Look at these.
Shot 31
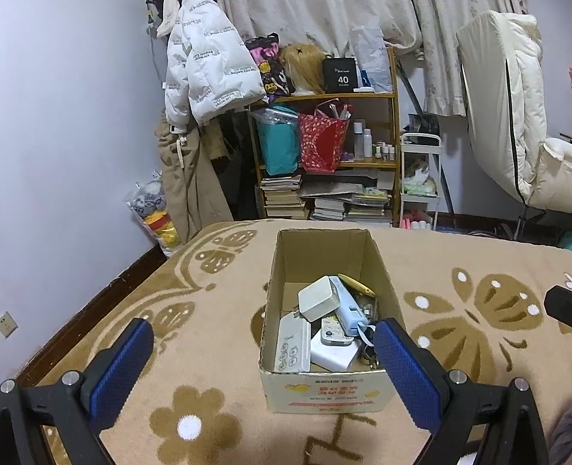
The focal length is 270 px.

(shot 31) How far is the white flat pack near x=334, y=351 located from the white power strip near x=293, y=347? 53 millimetres
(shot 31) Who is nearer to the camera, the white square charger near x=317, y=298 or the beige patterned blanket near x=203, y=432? the beige patterned blanket
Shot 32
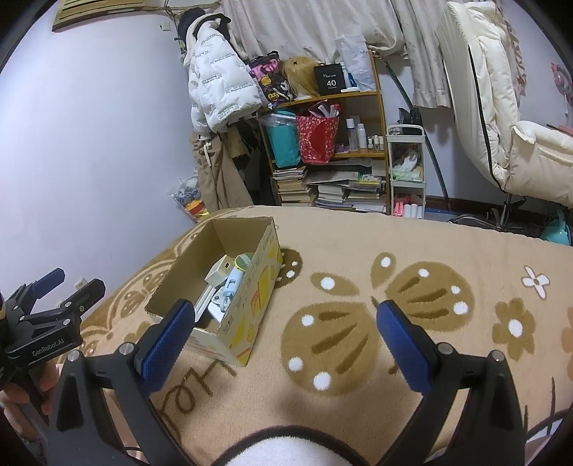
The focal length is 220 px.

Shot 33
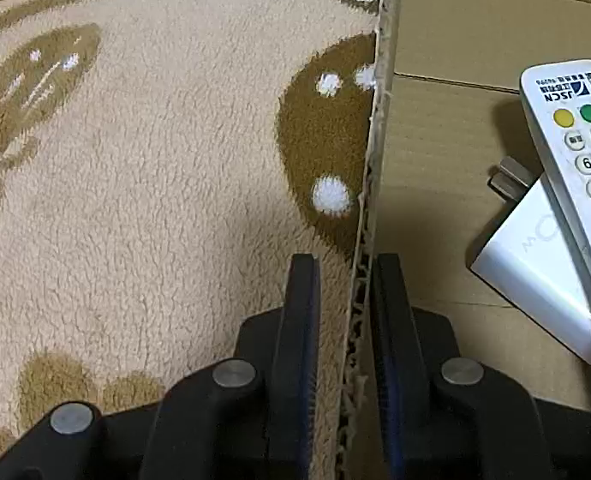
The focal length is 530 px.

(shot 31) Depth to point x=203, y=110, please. 869 millimetres
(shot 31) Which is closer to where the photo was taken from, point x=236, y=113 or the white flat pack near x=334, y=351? the white flat pack near x=334, y=351
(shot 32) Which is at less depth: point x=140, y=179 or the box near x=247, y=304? the box near x=247, y=304
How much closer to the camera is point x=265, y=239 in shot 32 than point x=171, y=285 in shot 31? 138 millimetres
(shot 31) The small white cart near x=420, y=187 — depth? 1111 millimetres
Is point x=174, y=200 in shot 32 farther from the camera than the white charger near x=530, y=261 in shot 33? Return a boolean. true
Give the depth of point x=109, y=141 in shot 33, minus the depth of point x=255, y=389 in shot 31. -56 millimetres
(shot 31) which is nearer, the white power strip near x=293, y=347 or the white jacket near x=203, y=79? the white power strip
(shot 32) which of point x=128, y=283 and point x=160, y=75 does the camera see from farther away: point x=160, y=75
